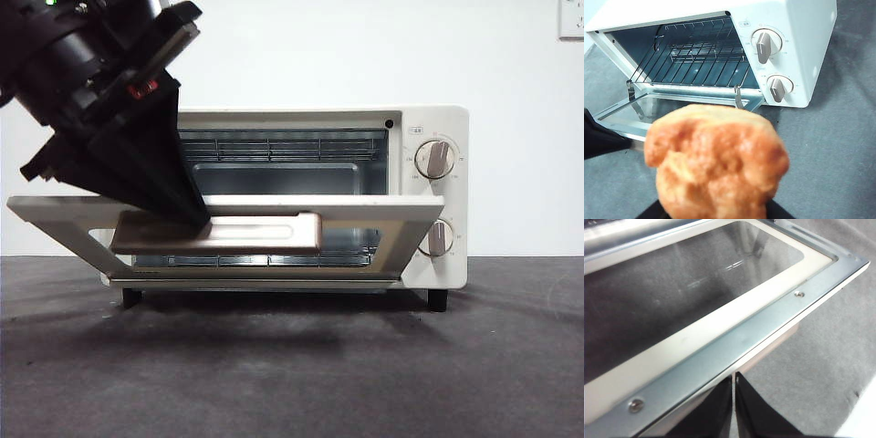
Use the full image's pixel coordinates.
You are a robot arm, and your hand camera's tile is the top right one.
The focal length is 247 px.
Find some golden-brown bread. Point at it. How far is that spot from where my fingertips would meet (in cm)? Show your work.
Where the fingertips would meet: pixel (715, 190), depth: about 12.3 cm
Golden-brown bread: pixel (717, 169), depth: about 7.5 cm
Ahead = object depth - fingertip depth = 7.5 - 12.3 = -4.8 cm
Right of the fingertips: about 0.0 cm
Down from the fingertips: about -1.8 cm
Distance = sqrt(ahead^2 + right^2 + down^2) = sqrt((-4.8)^2 + 0.0^2 + (-1.8)^2) = 5.1 cm
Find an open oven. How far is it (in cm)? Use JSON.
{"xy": [796, 32], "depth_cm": 27.4}
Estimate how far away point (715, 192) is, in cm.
7.5
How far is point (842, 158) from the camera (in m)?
0.34
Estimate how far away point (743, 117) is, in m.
0.09
